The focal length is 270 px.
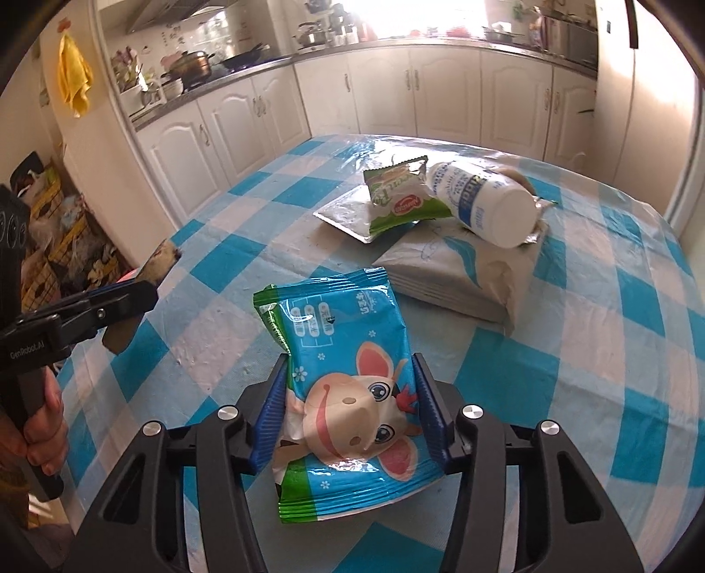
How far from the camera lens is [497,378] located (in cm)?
11.9

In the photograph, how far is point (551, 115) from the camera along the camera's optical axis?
93.4 centimetres

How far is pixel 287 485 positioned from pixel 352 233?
0.16 m

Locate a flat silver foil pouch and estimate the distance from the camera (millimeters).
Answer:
(344, 216), 207 millimeters

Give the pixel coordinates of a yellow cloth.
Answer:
(75,75)

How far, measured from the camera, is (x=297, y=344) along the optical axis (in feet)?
0.38

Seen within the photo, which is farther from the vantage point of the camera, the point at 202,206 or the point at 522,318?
the point at 202,206

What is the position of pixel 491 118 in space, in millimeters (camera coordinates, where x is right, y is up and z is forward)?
(768, 982, 1156)

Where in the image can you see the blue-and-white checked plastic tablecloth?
(617, 309)

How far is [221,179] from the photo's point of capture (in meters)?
1.30

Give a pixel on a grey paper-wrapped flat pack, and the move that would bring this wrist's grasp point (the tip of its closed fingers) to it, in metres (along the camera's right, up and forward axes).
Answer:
[454,278], offset (0.052, 0.044, 0.011)

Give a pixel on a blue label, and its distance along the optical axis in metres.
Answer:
(466, 200), 0.141 metres

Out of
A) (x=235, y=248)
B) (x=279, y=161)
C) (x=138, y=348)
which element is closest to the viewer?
(x=138, y=348)

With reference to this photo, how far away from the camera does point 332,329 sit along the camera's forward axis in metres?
0.12

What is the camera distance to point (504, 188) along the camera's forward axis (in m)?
0.12

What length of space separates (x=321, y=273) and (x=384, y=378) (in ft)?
0.32

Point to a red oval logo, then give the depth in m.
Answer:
[407,204], 0.173 m

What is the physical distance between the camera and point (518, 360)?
12.3cm

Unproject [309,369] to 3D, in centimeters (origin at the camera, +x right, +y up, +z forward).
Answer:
(-1.9, -3.2, 10.9)

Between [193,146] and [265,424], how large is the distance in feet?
4.89

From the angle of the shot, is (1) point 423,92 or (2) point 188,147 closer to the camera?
(2) point 188,147

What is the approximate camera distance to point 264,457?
0.230ft

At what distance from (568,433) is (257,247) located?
0.25 metres
